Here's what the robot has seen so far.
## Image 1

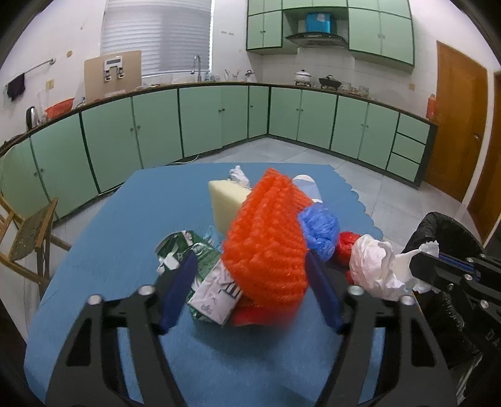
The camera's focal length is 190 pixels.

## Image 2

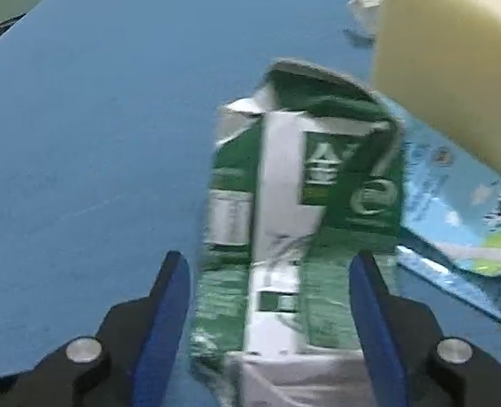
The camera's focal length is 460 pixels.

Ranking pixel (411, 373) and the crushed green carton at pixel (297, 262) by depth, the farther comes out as the crushed green carton at pixel (297, 262).
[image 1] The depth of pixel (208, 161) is 1.85 m.
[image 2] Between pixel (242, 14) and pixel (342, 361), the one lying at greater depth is pixel (242, 14).
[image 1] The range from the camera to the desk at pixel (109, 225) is 0.28 m.
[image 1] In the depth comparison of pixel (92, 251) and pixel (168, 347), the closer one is pixel (168, 347).
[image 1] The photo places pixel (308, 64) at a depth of 2.21 m.
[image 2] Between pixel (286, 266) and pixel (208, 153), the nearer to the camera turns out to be pixel (286, 266).
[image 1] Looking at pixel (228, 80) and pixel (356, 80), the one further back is pixel (228, 80).
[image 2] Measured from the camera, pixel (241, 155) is 0.16 m away.
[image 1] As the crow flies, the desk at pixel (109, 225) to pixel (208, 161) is 1.65 m.
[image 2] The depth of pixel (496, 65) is 0.15 m.
